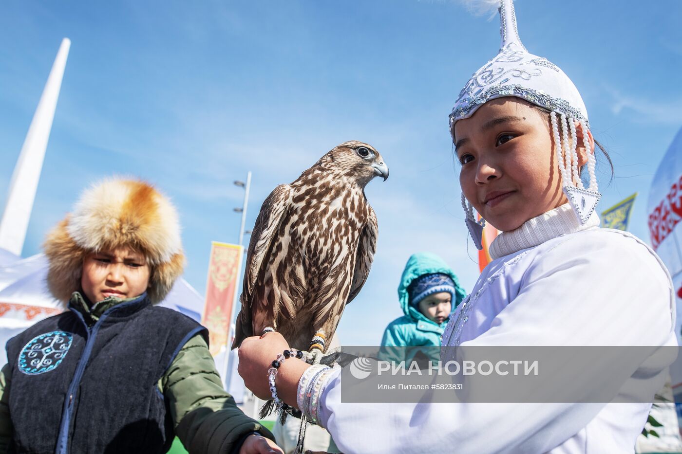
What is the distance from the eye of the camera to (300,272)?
2027 mm

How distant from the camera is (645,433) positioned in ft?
10.2

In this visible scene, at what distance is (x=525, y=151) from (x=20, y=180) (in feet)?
53.7

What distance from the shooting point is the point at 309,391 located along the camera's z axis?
1.01 m

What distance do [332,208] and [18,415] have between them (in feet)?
6.07

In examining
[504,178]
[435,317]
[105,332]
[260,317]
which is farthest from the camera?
[435,317]

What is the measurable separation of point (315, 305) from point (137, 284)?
1275mm

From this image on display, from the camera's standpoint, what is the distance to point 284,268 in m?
2.06

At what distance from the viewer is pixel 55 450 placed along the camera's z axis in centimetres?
206

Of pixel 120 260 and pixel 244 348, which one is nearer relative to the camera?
pixel 244 348

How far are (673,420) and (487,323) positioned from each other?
17181 mm

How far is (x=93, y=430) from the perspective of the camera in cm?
206

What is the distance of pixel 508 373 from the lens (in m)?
0.82

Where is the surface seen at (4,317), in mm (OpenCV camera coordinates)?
(-4551, 1217, 5883)

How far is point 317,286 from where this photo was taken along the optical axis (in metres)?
2.03

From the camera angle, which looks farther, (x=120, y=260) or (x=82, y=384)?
(x=120, y=260)

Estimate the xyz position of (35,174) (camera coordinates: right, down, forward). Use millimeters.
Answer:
(-9877, -1703, 14094)

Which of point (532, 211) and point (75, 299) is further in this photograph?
point (75, 299)

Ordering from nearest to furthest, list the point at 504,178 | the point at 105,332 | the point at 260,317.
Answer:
the point at 504,178
the point at 260,317
the point at 105,332

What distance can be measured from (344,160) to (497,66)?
1160 millimetres

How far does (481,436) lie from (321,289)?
127 cm

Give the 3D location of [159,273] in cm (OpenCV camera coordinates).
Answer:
(-117, 30, 281)

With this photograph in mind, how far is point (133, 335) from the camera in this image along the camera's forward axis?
2.33 meters
